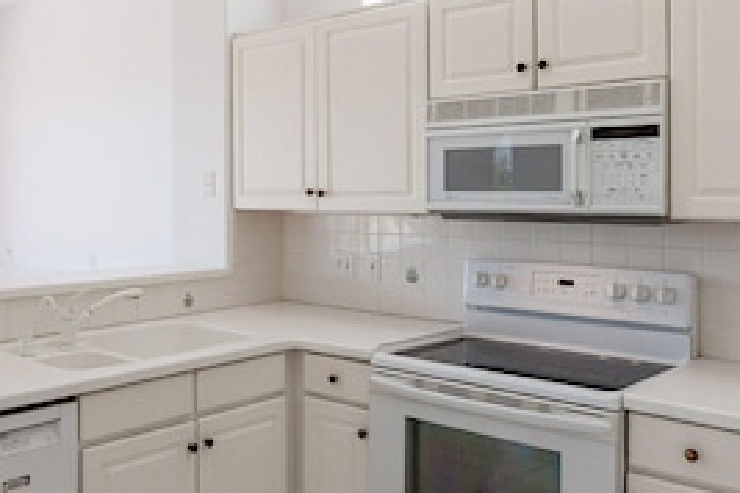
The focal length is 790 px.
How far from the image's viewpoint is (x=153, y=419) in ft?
7.66

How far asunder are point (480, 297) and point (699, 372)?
752 mm

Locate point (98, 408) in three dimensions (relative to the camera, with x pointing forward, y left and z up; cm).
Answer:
(217, 77, -46)

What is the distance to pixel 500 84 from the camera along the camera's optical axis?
8.72 feet

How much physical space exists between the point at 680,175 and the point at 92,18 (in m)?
3.73

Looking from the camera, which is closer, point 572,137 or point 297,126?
point 572,137

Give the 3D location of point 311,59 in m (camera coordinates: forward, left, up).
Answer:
(3.11, 0.24, 0.74)

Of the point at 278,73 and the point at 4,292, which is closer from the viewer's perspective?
the point at 4,292

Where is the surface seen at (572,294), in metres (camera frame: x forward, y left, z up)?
(2.76, -0.63, -0.15)

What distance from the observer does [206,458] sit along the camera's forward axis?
2.52m

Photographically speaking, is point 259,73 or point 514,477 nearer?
point 514,477

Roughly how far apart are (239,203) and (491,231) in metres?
1.07

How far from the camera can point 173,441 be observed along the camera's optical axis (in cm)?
240

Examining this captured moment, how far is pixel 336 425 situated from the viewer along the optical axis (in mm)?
2731

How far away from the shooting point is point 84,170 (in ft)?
16.0

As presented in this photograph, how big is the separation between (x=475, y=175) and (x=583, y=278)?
480 millimetres

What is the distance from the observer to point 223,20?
337 cm

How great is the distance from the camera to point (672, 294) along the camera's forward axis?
259 centimetres

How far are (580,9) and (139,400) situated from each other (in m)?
1.76

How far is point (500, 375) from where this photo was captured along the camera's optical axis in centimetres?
236

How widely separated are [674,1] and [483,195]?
78cm
